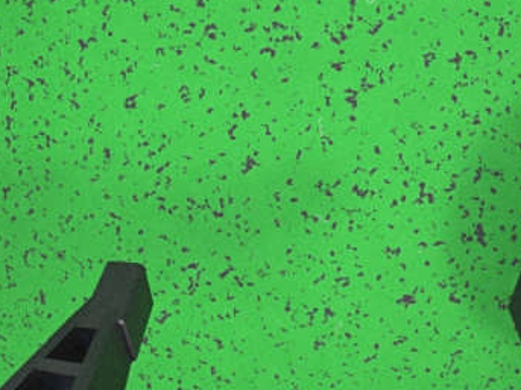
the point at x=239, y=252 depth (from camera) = 19 centimeters
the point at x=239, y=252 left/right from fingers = 3 centimeters left
